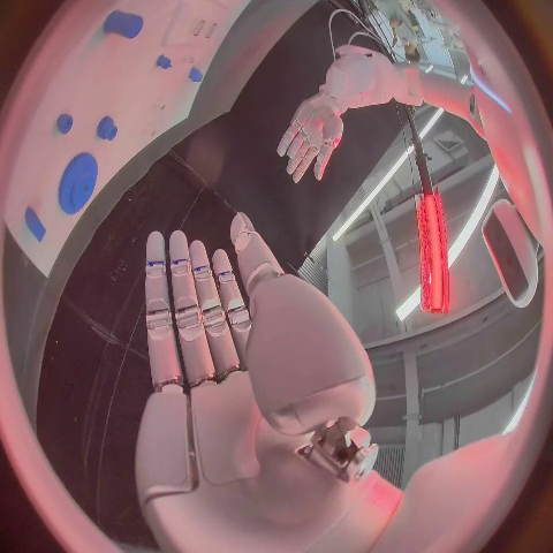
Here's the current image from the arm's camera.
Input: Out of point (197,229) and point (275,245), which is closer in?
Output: point (197,229)
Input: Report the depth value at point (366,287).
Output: 264.3 centimeters
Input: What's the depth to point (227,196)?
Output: 85.3 centimeters
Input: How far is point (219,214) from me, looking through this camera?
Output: 82.5 centimeters
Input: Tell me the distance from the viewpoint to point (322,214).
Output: 124.0 centimeters
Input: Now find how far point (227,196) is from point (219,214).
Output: 11.0 centimeters
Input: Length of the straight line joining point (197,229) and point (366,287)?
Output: 293.6 centimeters
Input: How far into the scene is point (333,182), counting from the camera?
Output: 111.9 centimeters
